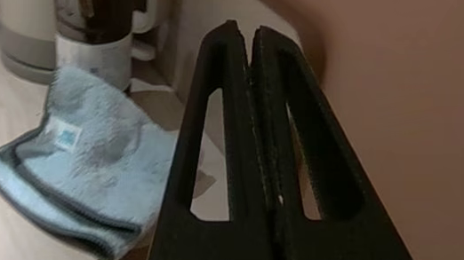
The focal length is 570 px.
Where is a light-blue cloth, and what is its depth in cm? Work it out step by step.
Position in the image: (81, 172)
Endpoints: (39, 225), (138, 107)
Size in the image = sqrt((138 - 39)^2 + (225 - 107)^2) = 154 px
True size ≈ 11.9 cm
Distance from the camera = focal length * true size / size in the image = 570 * 11.9 / 154 = 44.0 cm
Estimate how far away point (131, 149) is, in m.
0.457
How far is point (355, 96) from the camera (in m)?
0.376
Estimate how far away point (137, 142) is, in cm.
46.2
